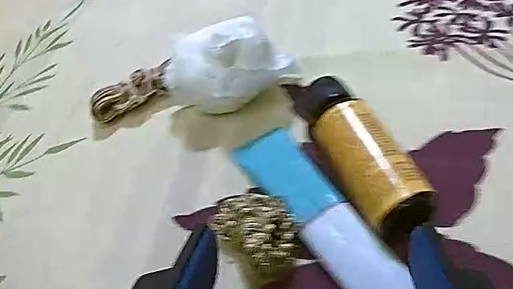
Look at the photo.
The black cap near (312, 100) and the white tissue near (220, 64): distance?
approx. 1.6 inches
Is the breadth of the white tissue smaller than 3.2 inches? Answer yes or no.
yes
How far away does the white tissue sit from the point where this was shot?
approx. 7.0 inches
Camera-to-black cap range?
approx. 6.8 inches
